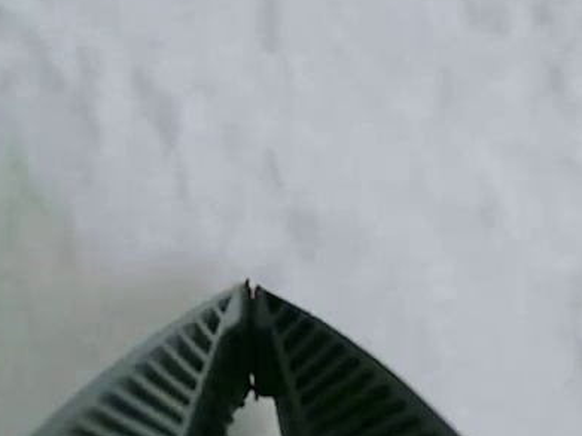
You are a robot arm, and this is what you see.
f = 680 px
From the viewpoint of this photo, point (66,174) is 5.8 inches away.
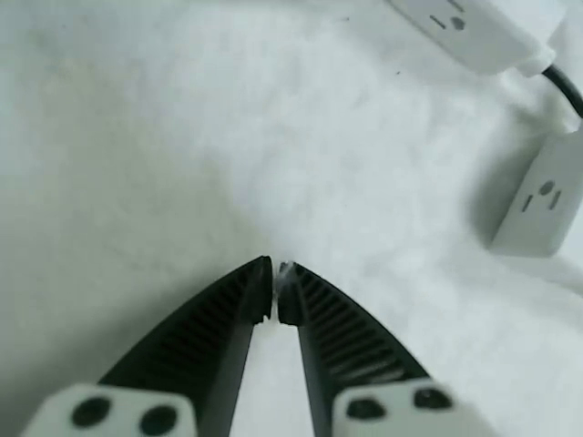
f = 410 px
From the viewpoint of this photo, point (220,56) is 5.4 inches away.
